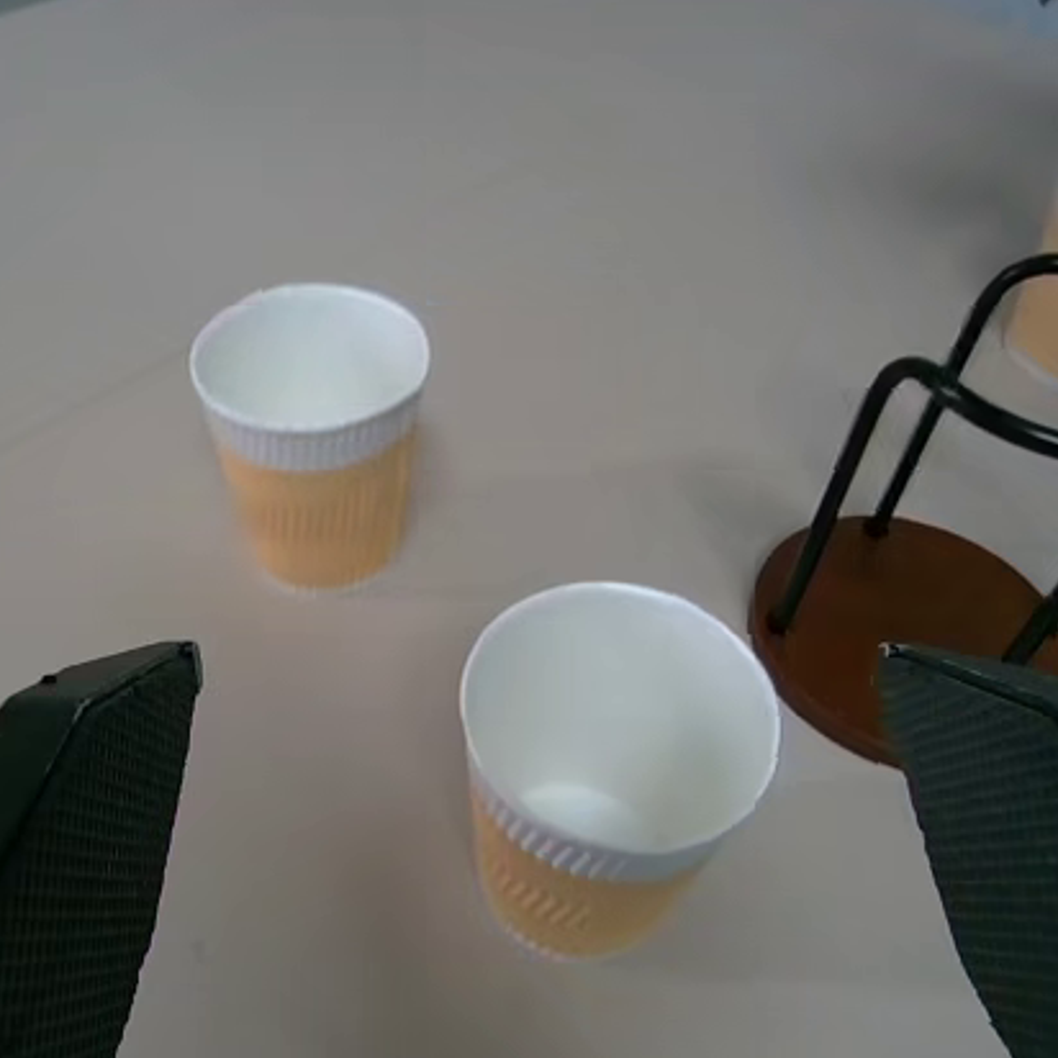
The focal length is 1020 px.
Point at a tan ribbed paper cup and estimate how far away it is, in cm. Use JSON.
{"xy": [617, 710], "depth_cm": 26.8}
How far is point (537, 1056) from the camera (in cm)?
26.3
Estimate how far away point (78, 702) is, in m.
0.078
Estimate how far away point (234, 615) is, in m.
0.356
